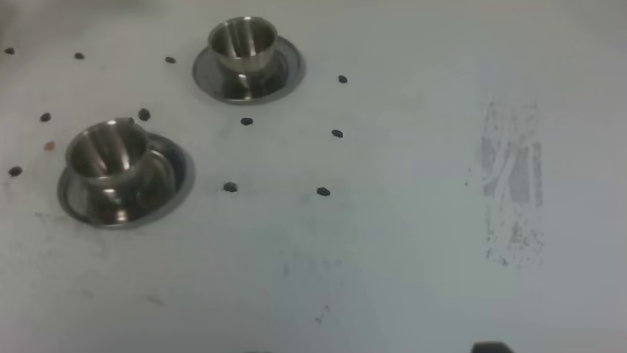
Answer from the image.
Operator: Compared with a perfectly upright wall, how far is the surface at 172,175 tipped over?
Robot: 65 degrees
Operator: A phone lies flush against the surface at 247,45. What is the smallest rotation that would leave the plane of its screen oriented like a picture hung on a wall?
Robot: 39 degrees
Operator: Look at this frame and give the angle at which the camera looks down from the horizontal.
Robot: 46 degrees
